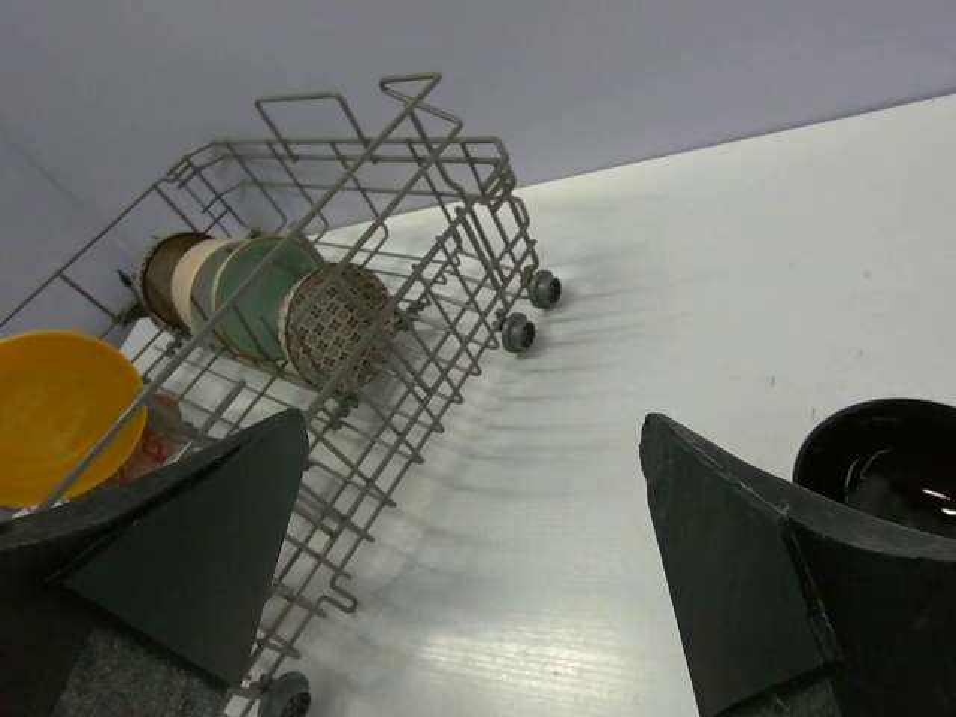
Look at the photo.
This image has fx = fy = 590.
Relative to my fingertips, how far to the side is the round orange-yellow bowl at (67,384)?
Left by 30.3 cm.
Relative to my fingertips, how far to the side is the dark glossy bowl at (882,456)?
Right by 23.6 cm.
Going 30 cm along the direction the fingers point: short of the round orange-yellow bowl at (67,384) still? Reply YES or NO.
NO.
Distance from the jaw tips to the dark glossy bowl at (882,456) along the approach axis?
9.4 cm.
